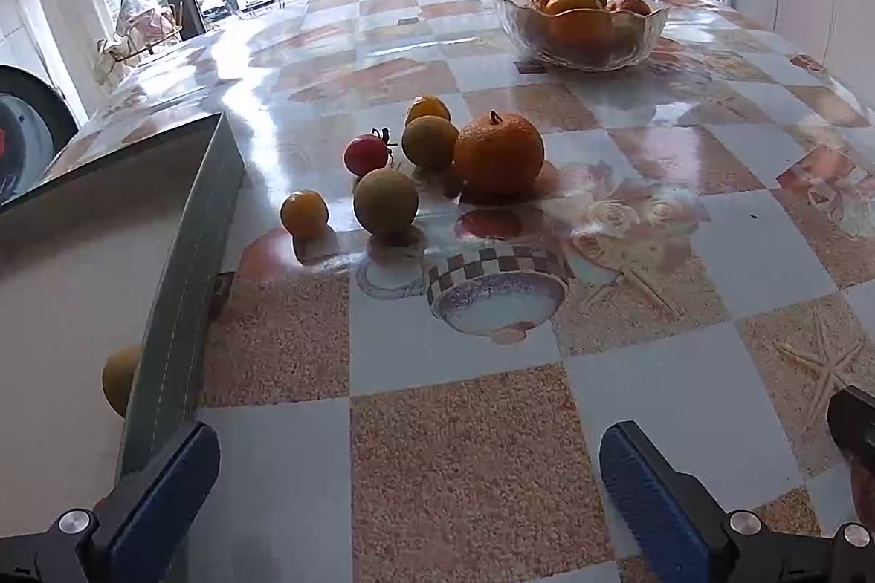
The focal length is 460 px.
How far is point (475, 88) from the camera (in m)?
0.263
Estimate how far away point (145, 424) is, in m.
0.105
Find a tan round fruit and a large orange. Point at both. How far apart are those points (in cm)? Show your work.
Tan round fruit: pixel (429, 139), depth ≈ 19.7 cm
Large orange: pixel (499, 148), depth ≈ 17.2 cm
Difference in the image plane ≈ 2.9 cm
Depth difference = 19.7 - 17.2 = 2.5 cm
Distance = √(difference in the image plane² + depth difference²) = √(2.9² + 2.5²) = 3.8 cm
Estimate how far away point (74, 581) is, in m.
0.046
